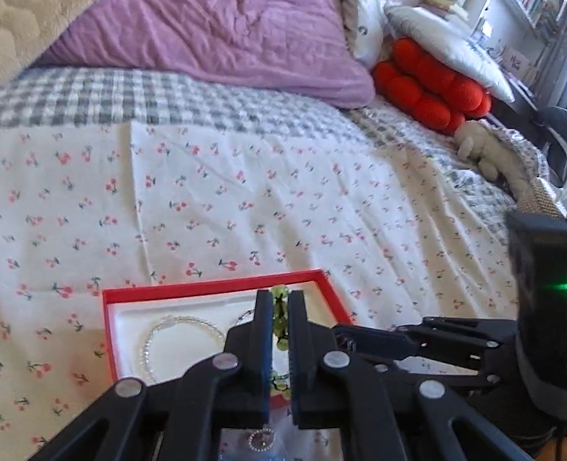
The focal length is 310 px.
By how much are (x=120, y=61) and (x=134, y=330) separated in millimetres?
461

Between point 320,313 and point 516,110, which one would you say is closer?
point 320,313

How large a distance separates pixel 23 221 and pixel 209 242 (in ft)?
0.629

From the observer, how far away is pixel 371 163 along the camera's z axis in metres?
0.505

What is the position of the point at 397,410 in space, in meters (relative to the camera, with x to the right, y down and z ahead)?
(0.029, 0.045, 0.065)

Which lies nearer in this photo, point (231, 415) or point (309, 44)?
point (231, 415)

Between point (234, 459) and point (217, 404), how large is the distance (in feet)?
0.537

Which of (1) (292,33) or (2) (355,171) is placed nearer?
(2) (355,171)

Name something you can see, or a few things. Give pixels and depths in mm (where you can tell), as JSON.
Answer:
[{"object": "small sparkly ring", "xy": [262, 439]}, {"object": "green bead bracelet", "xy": [282, 338]}, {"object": "red box", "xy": [210, 290], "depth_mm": 219}, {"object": "clear-bead bracelet", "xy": [170, 340]}, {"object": "purple duvet", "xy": [230, 15], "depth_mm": 510}]

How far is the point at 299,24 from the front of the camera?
23.72 inches

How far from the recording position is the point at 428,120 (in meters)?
0.830

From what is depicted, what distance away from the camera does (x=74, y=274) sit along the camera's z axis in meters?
0.216

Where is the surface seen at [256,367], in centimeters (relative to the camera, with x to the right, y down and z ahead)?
(-0.7, 3.7, 7.8)

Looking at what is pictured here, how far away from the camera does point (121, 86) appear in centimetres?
36.7

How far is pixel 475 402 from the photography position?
10.8cm

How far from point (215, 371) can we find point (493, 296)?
480 millimetres

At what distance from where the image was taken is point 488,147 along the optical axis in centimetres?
73.9

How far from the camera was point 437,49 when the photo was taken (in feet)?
2.192
